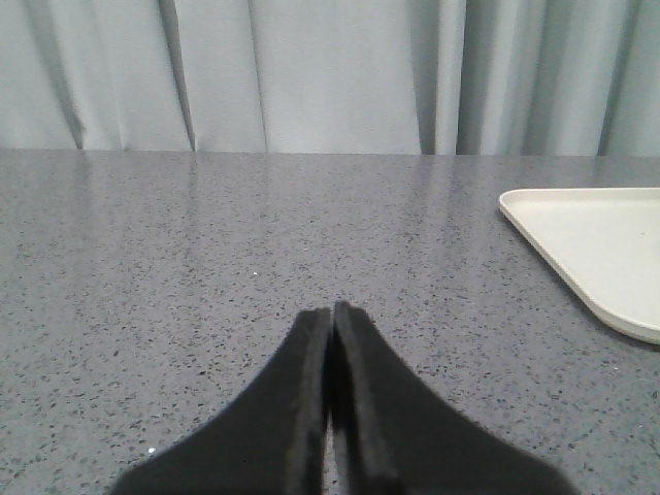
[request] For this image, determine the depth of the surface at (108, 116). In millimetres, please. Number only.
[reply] 598
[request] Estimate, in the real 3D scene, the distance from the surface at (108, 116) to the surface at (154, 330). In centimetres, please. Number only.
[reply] 41.2
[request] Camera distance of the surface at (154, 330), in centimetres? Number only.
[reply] 26.9
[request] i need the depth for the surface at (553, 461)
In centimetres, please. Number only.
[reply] 19.0
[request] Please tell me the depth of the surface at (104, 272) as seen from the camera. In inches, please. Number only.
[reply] 12.9
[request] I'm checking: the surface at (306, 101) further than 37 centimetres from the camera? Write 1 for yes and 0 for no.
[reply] 1
